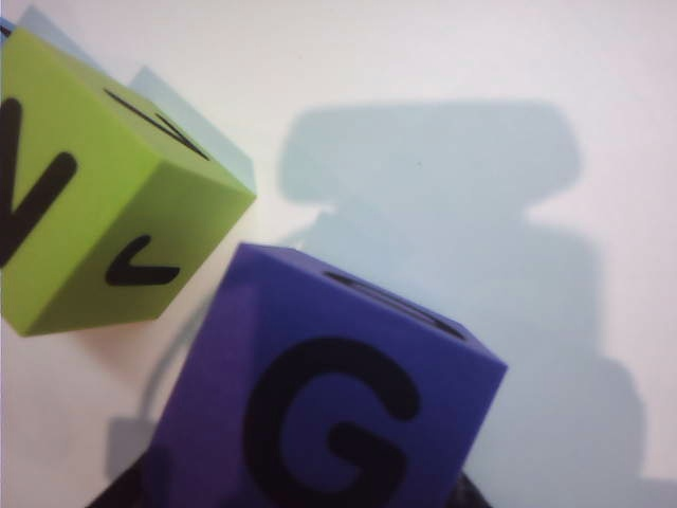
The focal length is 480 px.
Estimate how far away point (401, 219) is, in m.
0.138
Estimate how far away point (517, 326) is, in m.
0.130
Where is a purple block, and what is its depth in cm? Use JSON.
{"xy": [328, 392], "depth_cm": 8.1}
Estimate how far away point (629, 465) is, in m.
0.124
